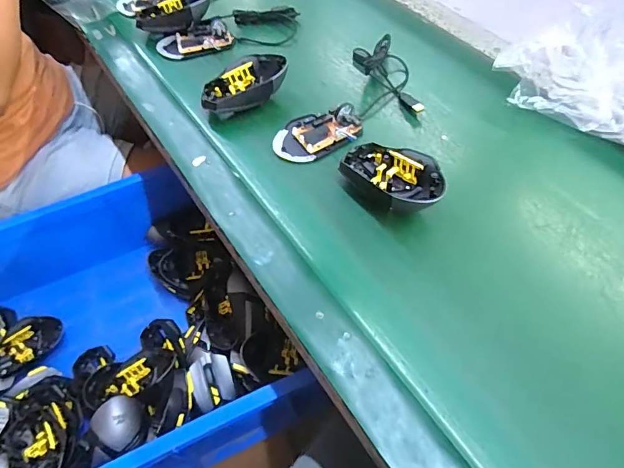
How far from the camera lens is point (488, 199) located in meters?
0.465

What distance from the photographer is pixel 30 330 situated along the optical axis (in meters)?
0.720

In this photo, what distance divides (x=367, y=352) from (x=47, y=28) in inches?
60.65

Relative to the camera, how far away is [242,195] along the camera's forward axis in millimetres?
481

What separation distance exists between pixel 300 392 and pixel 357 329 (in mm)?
296

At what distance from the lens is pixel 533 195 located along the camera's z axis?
46.7 centimetres

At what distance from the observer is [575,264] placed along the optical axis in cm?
41.5

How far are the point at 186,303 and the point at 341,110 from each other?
447 mm

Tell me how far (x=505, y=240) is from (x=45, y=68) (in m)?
0.826

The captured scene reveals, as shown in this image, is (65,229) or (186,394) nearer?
(186,394)

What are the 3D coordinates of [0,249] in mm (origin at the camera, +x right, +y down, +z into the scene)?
(-522, 26, 716)

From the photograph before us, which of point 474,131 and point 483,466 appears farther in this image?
point 474,131

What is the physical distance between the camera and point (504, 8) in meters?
0.667

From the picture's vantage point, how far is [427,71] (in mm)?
586

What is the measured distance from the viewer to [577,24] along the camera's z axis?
0.592 m

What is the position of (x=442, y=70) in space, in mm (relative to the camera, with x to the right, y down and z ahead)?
(179, -224, 584)

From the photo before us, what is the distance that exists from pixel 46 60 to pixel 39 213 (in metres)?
0.315

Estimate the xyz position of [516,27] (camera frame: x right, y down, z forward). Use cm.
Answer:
(30.2, -30.5, 63.1)

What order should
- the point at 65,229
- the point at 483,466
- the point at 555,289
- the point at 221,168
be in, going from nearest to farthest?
the point at 483,466 < the point at 555,289 < the point at 221,168 < the point at 65,229

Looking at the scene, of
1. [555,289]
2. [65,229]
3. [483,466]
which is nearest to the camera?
[483,466]

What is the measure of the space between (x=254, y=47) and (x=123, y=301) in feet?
1.630

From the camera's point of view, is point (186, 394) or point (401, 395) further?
point (186, 394)

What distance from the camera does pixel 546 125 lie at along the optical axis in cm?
52.8
